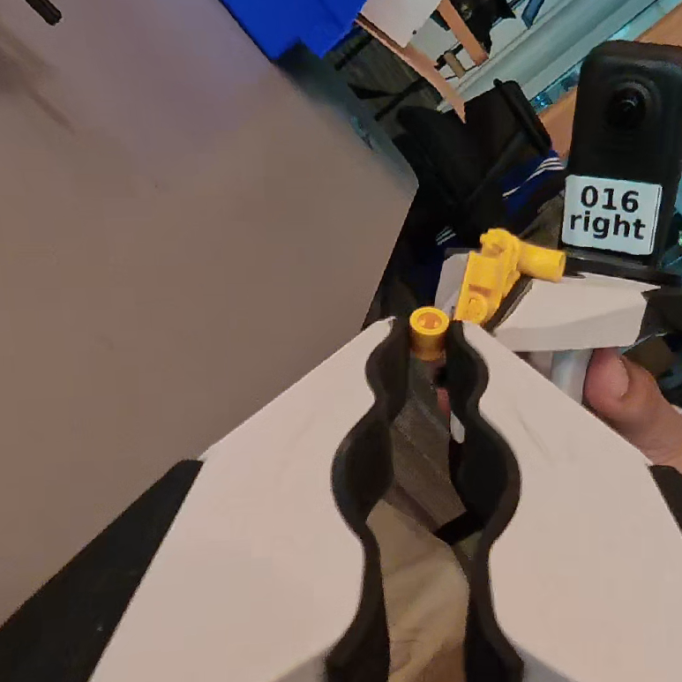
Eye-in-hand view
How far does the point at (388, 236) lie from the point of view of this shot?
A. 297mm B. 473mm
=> B
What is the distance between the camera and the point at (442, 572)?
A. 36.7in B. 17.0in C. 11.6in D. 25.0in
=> C
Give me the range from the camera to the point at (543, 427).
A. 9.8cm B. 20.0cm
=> A
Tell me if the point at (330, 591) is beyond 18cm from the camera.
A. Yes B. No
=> B
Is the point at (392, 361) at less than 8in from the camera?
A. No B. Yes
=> B
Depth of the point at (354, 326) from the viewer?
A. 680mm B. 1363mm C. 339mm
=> C
